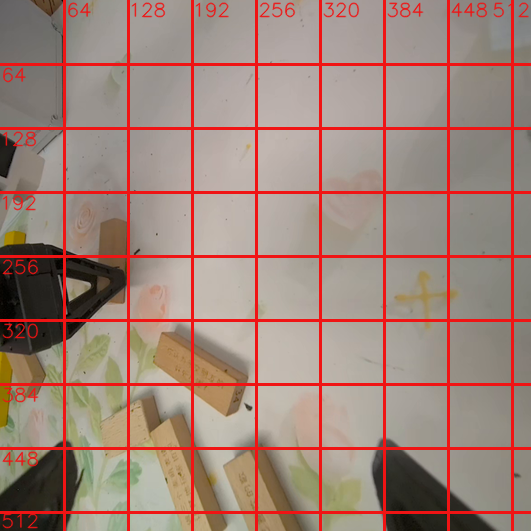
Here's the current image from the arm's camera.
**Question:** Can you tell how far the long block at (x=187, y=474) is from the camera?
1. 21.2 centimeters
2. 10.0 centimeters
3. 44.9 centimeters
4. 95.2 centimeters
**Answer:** 1. 21.2 centimeters

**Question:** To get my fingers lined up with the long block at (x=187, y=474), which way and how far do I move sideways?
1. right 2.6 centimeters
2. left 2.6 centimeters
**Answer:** 2. left 2.6 centimeters

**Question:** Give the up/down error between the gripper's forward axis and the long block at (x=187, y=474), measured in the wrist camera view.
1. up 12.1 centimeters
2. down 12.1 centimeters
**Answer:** 2. down 12.1 centimeters

